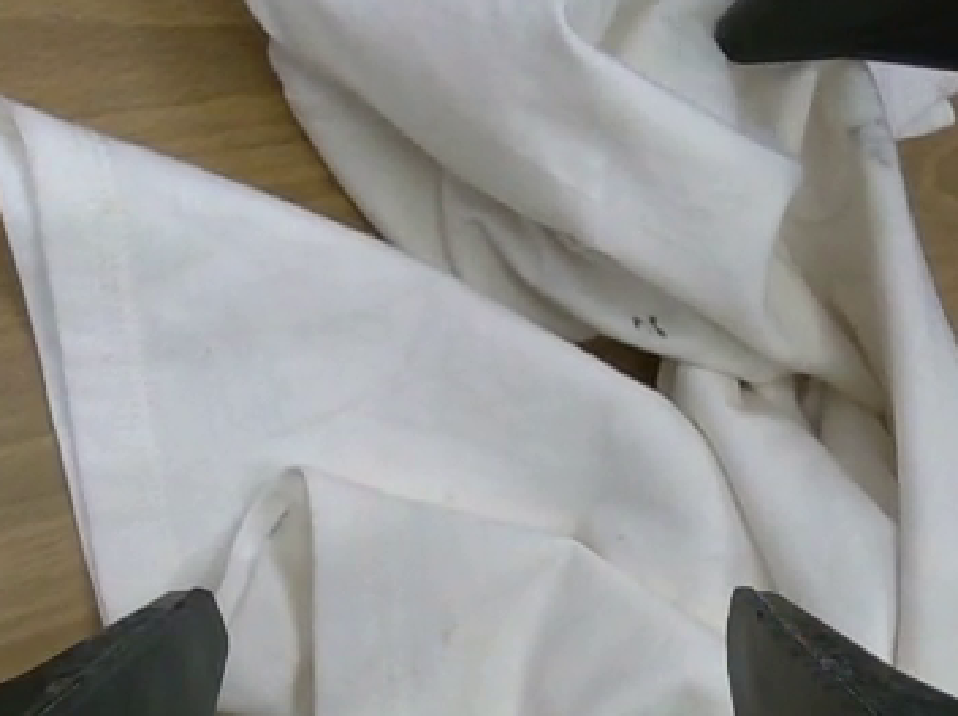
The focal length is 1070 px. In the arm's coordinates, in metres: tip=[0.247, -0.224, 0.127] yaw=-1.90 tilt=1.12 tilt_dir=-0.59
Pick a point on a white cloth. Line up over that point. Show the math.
White cloth: pixel (473, 543)
Going straight down, the gripper lands at: (275, 638)
Gap right in the image ≈ 0.046 m
Gap up in the image ≈ 0.023 m
Image right, in the arm's axes = (cos(yaw), sin(yaw)) = (cos(-1.90), sin(-1.90)) = (-0.323, -0.946)
Image up, in the arm's axes = (-sin(yaw), cos(yaw)) = (0.946, -0.323)
Move = gap right · image right + gap up · image up = 0.046 · (-0.323, -0.946) + 0.023 · (0.946, -0.323) = (0.007, -0.051) m
Goal = tip + move = (0.247, -0.224) + (0.007, -0.051) = (0.254, -0.275) m
Distance to move = √(0.007² + (-0.051)²) = 0.051 m
Already lined up (within 0.02 m)? 0.051 ≥ 0.02, so no
